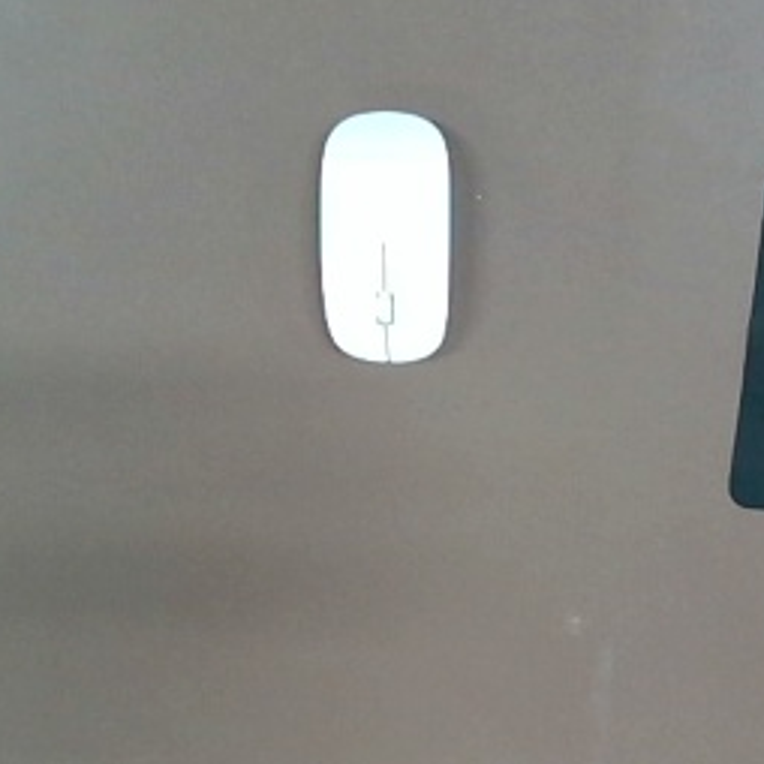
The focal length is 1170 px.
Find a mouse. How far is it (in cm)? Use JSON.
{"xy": [386, 239], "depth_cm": 52.9}
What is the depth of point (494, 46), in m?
0.521
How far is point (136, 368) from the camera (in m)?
0.558
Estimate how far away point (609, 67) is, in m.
0.523
